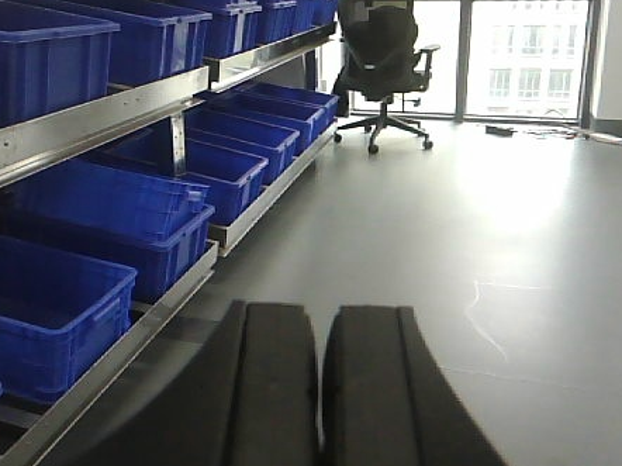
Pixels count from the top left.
Which is the more distant of the spot at (320, 275) and the spot at (58, 187)?
The spot at (320, 275).
Which is the more distant of the spot at (293, 294) and the spot at (251, 131)?
The spot at (251, 131).
Which is the more distant of the spot at (529, 245) and the spot at (218, 13)?
The spot at (529, 245).
Tell me how far into the scene the spot at (382, 244) sits, measured from the camera.
Somewhere near 2.64 m.
what's the real distance the spot at (382, 244) to the spot at (293, 294)
My estimate is 0.54 m.
Between the spot at (251, 131) and the spot at (529, 245), how far is it?
I'd say 1.17 m.
